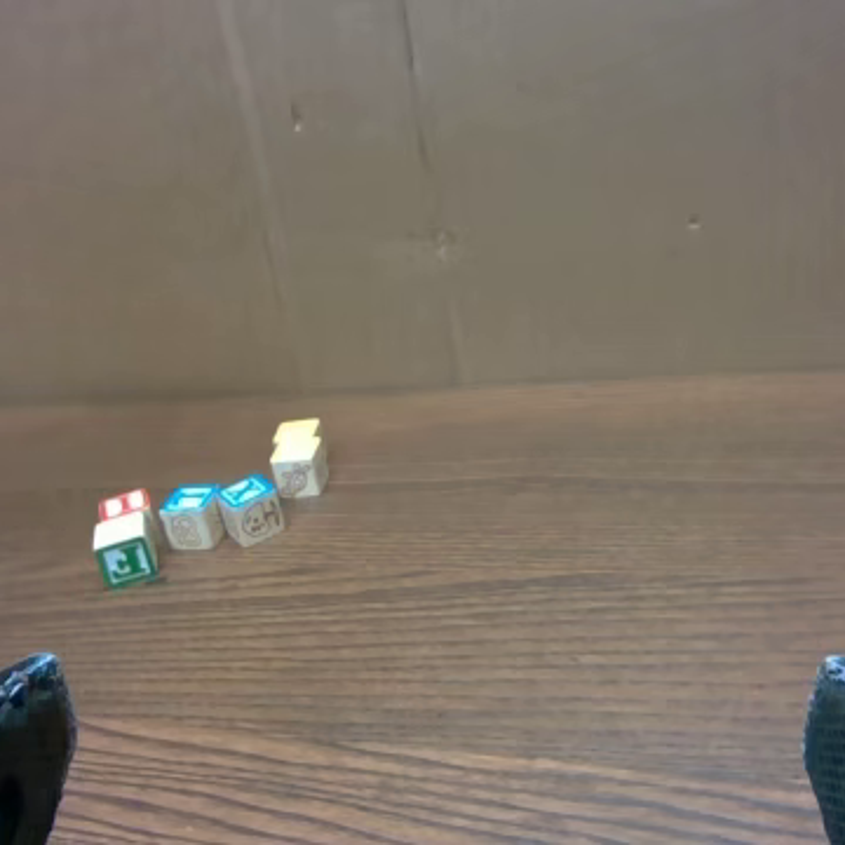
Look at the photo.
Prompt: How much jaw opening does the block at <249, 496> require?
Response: ~36 mm

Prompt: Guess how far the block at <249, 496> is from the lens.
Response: ~470 mm

